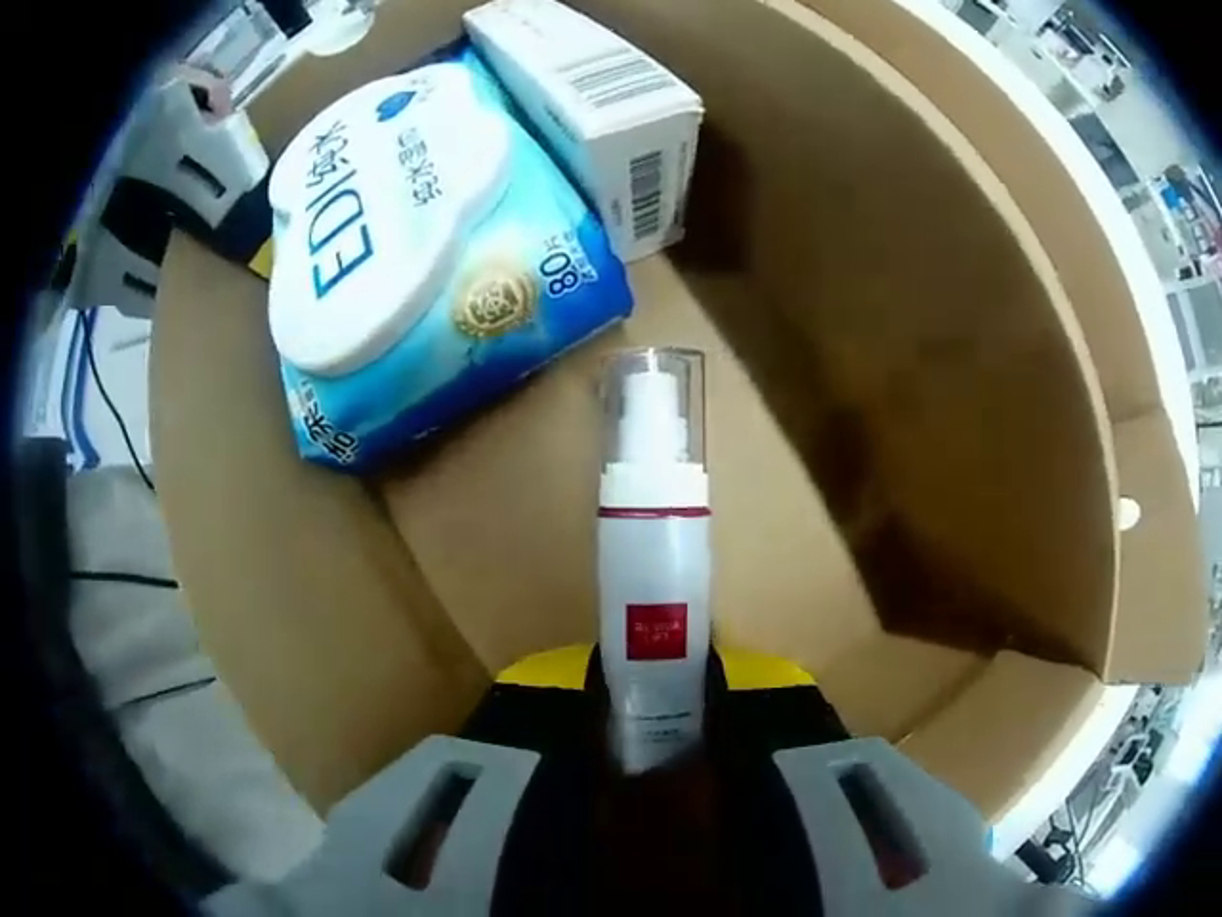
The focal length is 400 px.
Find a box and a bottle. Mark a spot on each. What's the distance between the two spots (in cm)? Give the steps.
Box: at (917, 383), depth ≈ 7.4 cm
Bottle: at (652, 574), depth ≈ 9.2 cm
Offset in the image plane ≈ 7.4 cm
Depth offset = 9.2 - 7.4 = 1.8 cm
Straight-line distance = √(offset in the image plane² + depth offset²) = √(7.4² + 1.8²) = 7.6 cm
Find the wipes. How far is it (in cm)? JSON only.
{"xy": [411, 249], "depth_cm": 6.2}
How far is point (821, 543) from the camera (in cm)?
12.1
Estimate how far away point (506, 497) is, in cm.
12.0
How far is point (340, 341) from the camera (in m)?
0.06
